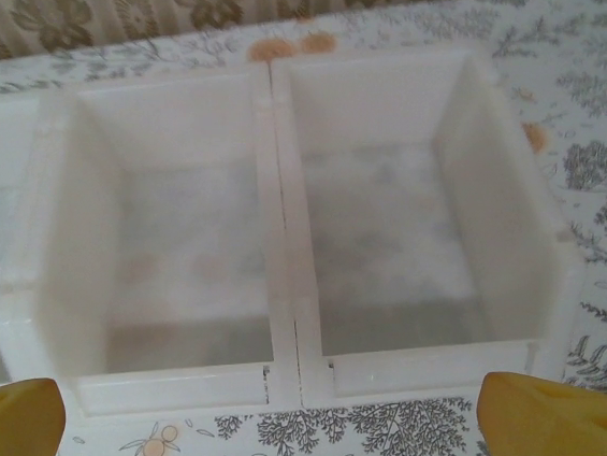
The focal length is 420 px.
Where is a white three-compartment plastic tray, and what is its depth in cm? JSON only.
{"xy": [384, 272], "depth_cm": 25.6}
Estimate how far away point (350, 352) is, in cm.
23.5
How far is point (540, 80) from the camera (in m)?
0.316
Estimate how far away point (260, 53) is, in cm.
35.4
